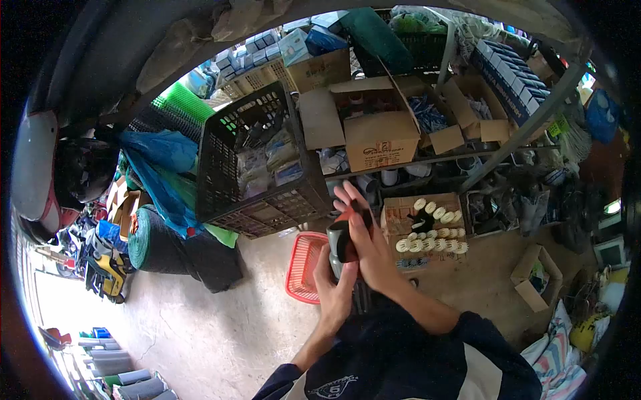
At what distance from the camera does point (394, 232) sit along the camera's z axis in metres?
1.08

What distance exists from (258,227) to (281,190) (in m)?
0.25

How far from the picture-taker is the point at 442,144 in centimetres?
61.7

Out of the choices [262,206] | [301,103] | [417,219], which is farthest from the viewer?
[417,219]

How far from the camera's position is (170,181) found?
17.68 inches

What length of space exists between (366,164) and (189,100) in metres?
1.46

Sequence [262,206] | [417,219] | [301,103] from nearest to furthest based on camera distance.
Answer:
1. [262,206]
2. [301,103]
3. [417,219]

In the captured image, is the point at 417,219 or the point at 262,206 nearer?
the point at 262,206

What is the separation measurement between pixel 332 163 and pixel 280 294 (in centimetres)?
114.7

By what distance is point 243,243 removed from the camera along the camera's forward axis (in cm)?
161.0

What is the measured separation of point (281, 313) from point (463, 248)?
52.79 inches

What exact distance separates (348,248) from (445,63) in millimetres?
932

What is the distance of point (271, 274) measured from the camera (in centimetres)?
151.1

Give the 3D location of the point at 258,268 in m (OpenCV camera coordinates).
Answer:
(-0.531, 0.522, 1.533)

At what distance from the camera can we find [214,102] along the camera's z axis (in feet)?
6.56

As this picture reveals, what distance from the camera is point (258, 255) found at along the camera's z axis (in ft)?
5.15

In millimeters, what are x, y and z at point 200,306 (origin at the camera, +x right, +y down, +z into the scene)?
(-1229, 1017, 1564)

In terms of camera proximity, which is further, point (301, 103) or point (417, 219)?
point (417, 219)

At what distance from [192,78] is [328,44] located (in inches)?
52.91

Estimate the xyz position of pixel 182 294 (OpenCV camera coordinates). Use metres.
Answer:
(-1.530, 0.976, 1.646)

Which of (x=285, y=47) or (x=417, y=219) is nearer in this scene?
(x=285, y=47)

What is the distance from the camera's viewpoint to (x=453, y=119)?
0.62 metres

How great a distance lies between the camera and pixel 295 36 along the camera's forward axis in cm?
59.6
